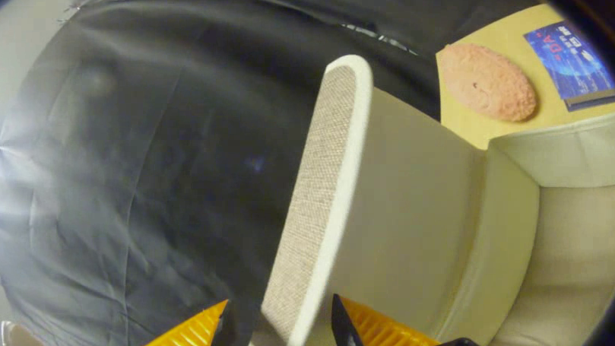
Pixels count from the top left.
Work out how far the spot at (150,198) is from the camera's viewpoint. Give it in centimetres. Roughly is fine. About 46 cm
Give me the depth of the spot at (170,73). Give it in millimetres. About 500 mm
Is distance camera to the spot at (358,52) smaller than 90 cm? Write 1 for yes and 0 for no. 1
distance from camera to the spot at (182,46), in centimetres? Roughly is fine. About 51 cm
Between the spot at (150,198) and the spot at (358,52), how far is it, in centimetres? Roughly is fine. About 66 cm
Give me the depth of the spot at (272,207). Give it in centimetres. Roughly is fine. About 53 cm
